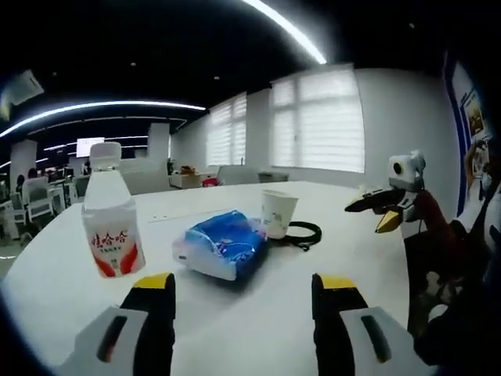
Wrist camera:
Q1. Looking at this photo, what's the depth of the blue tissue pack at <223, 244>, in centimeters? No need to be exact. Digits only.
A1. 21

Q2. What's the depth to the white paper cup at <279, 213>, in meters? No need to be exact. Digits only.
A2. 0.29

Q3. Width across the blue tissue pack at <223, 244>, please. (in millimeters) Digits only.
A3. 88

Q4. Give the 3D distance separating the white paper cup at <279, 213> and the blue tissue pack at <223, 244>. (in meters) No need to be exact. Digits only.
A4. 0.13

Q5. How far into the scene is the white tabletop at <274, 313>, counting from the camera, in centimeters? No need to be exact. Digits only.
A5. 15

